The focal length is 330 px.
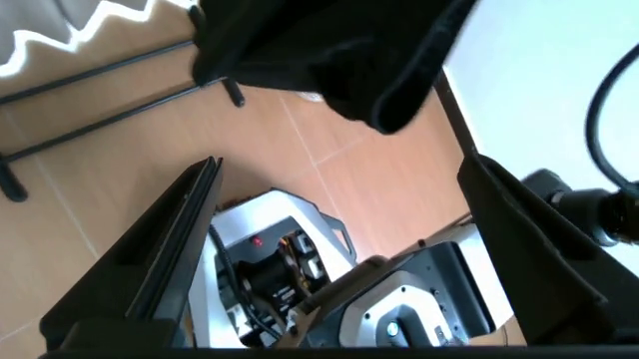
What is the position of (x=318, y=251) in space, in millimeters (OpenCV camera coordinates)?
(3, 247, 1113)

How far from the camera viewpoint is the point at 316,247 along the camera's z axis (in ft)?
3.623

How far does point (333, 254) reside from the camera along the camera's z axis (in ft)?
3.619

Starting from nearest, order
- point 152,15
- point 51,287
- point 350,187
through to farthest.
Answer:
point 51,287, point 152,15, point 350,187

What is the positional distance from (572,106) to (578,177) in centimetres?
31.0

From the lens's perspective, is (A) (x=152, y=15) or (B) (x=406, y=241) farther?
(B) (x=406, y=241)

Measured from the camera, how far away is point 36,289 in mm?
965

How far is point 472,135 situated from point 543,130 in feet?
1.138

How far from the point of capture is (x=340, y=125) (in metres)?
1.458

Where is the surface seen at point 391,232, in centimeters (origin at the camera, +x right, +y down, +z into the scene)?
(34.2, 24.5, 149.5)

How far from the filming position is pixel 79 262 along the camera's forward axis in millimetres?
1016

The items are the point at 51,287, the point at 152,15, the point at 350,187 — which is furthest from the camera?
the point at 350,187

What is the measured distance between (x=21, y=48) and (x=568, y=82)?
1886mm

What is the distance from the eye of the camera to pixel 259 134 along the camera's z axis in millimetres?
1300

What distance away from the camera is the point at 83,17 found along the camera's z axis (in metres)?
1.024

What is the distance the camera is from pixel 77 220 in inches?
40.41

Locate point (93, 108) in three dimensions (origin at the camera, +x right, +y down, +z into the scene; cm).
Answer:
(-74.1, -23.5, 107.3)

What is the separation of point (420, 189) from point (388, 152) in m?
0.250

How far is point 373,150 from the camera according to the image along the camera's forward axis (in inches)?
59.58

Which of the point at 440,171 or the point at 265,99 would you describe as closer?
the point at 265,99

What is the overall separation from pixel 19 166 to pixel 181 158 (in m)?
0.459

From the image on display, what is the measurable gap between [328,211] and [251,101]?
55.4cm

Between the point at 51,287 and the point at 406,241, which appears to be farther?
the point at 406,241
